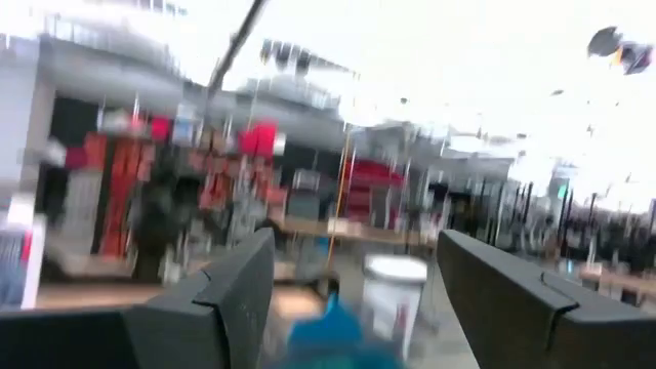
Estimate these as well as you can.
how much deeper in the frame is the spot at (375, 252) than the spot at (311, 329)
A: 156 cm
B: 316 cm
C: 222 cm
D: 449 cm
D
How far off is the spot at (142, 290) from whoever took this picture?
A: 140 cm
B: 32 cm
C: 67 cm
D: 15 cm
C
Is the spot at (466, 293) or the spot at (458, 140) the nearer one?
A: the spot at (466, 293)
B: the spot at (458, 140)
A
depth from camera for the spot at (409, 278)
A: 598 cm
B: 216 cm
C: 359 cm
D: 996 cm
B
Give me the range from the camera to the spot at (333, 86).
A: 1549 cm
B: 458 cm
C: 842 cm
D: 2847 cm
B
